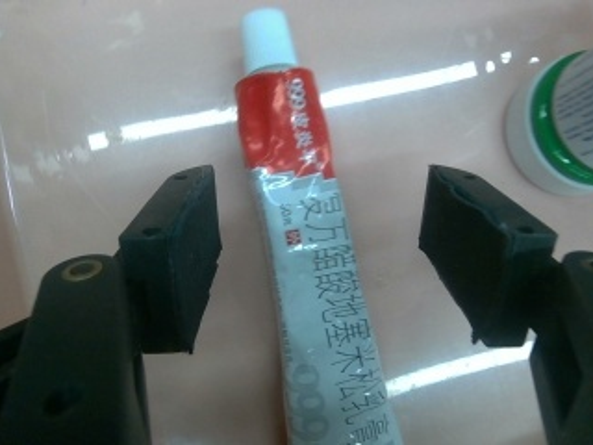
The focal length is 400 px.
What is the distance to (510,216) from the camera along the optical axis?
7.6cm

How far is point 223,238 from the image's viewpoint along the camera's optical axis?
117 mm

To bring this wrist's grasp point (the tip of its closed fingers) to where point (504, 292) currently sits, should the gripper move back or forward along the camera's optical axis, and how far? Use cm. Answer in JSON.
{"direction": "back", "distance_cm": 3.4}

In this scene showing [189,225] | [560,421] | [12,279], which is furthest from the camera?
[12,279]

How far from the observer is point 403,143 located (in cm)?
12.2

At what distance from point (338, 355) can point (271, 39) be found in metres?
0.082

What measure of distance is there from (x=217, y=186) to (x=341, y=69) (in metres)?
0.052

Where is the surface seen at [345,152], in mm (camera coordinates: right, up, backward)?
(15, 21, -121)

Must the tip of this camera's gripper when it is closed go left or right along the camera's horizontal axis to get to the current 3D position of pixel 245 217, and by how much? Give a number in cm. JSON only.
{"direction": "left", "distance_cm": 2.1}

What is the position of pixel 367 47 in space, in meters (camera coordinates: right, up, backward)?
(0.022, 0.054, -0.125)

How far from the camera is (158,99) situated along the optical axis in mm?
119

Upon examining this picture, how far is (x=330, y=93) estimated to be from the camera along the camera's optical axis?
0.123 meters

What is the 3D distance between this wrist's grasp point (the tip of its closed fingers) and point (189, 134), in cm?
4.5

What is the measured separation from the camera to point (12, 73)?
11.8cm

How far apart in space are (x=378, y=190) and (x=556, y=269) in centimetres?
5.7

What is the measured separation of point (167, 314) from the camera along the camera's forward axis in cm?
7.5

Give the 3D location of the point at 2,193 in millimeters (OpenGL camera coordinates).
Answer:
(-82, 8, -112)

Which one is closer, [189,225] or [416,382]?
[189,225]

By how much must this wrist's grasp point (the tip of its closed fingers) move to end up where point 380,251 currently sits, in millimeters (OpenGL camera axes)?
(19, -13, -11)

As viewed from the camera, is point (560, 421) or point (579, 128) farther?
point (579, 128)

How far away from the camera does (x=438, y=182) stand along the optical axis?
9.3cm

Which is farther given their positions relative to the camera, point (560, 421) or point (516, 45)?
point (516, 45)

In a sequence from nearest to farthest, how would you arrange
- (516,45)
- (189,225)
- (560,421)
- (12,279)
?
1. (560,421)
2. (189,225)
3. (12,279)
4. (516,45)

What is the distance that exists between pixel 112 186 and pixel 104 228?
1.2cm

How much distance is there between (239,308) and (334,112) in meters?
0.065

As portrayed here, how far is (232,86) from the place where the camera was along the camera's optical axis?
12.1cm

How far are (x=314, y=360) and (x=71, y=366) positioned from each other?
0.193 feet
